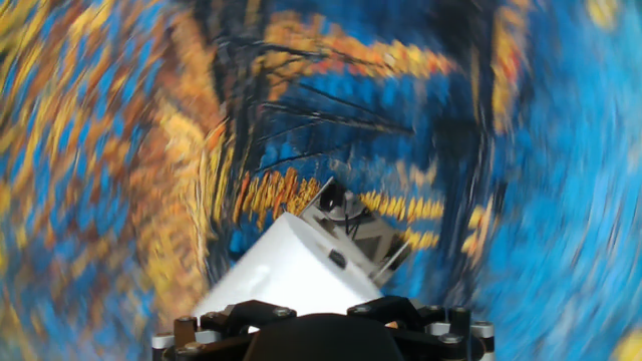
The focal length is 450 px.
The range offset of the spot at pixel <518, 342> beyond the spot at pixel <363, 296> is 11.8 centimetres.
Looking through the camera, the spot at pixel <165, 47> is about 40.9 centimetres away.
The distance between the lens and the spot at pixel <441, 218> is 43.0 centimetres.
From the spot at pixel <623, 311> to the spot at pixel <363, 296> it is 29.1 centimetres.
From where the picture was taken, the spot at pixel <623, 311> is about 44.3 centimetres away.
